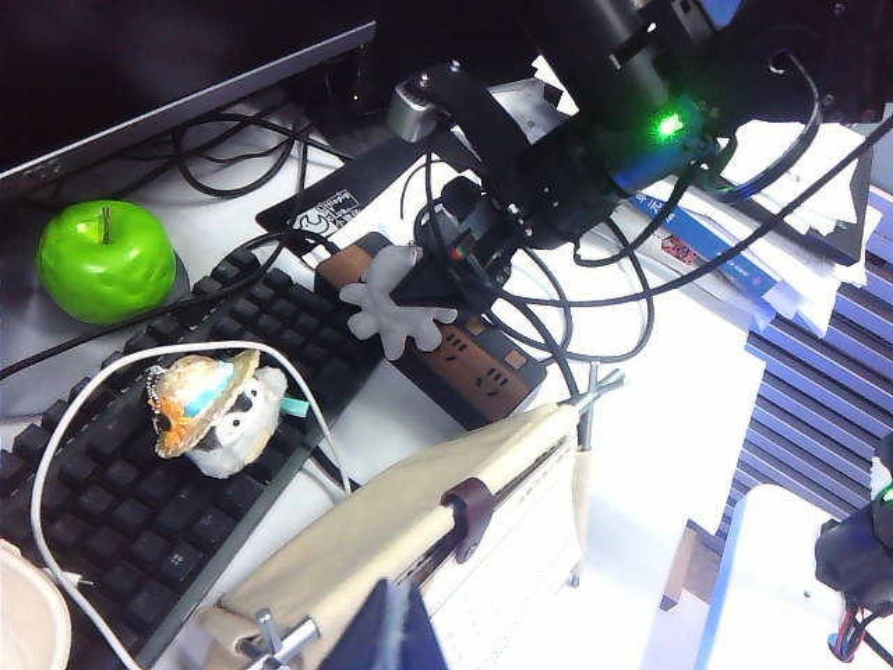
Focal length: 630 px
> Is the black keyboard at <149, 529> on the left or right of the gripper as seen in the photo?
left
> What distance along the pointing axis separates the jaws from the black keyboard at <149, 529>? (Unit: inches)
approximately 7.3 in
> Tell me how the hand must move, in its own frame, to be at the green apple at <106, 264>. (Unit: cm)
left: 21.2 cm / down: 7.3 cm / forward: 30.0 cm
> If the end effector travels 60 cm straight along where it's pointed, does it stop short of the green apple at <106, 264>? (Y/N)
N
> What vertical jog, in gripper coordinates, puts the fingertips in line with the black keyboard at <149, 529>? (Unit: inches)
down: 7.1 in
